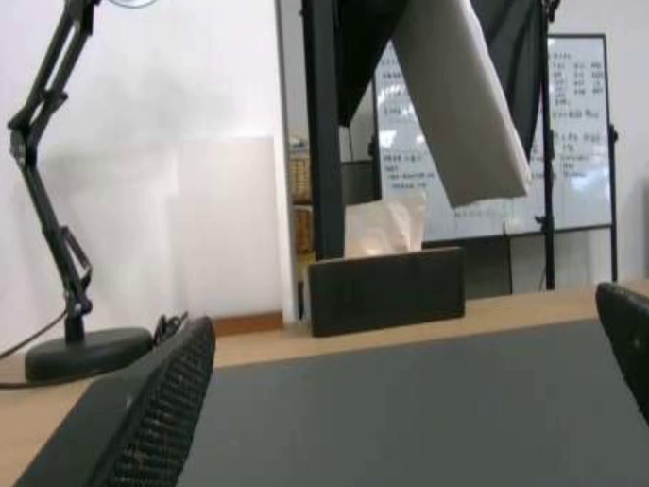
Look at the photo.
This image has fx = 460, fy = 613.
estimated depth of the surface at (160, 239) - 788 mm.
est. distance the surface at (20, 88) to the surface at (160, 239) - 262 mm.
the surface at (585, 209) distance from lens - 2730 mm.
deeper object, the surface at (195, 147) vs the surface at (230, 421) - The surface at (195, 147).
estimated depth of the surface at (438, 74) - 1110 mm.
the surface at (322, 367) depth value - 527 mm.
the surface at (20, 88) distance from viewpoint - 757 mm.
